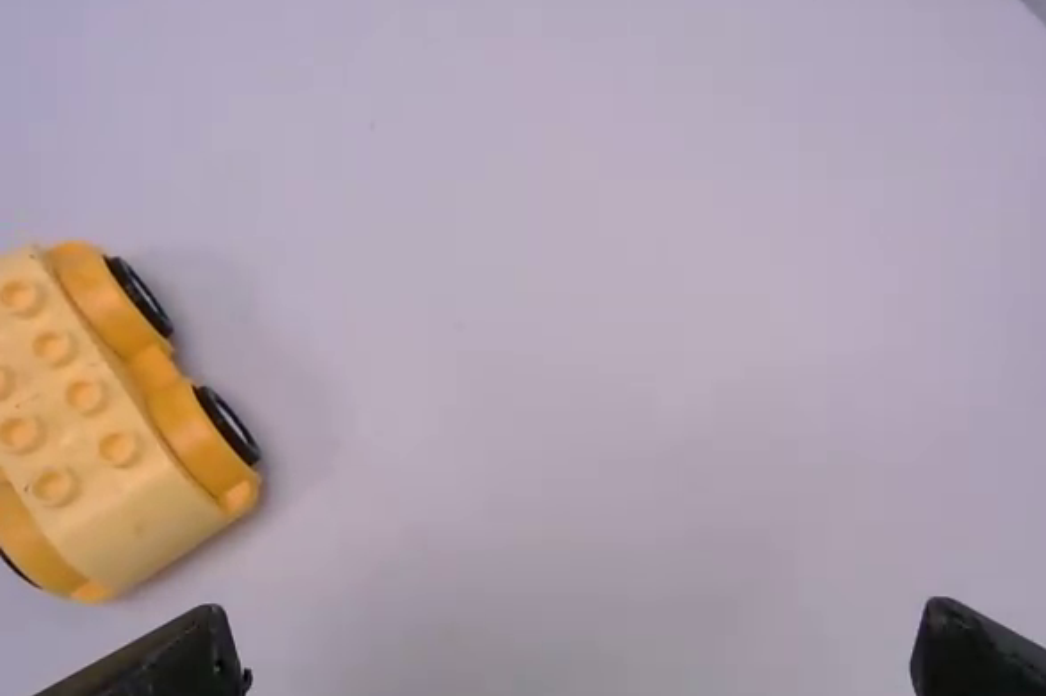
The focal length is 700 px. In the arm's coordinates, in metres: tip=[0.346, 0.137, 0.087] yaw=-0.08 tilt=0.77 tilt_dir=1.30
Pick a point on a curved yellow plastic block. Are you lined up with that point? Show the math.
Curved yellow plastic block: pixel (120, 476)
Where the gripper would land if lowered vertically: (505, 620)
Offset right in the picture ≈ -0.098 m
Offset up in the picture ≈ 0.035 m
Picture right, in the arm's axes = (cos(yaw), sin(yaw)) = (cos(-0.08), sin(-0.08)) = (0.997, -0.080)
Picture up, in the arm's axes = (-sin(yaw), cos(yaw)) = (0.080, 0.997)
Move = offset right * picture right + offset up * picture up = -0.098 * (0.997, -0.080) + 0.035 * (0.080, 0.997) = (-0.095, 0.043) m
New position = tip + move = (0.346, 0.137) + (-0.095, 0.043) = (0.251, 0.180) m
Distance to move = sqrt((-0.095)^2 + 0.043^2) = 0.104 m
Lined up (within 0.02 m)? 0.104 >= 0.02, so no
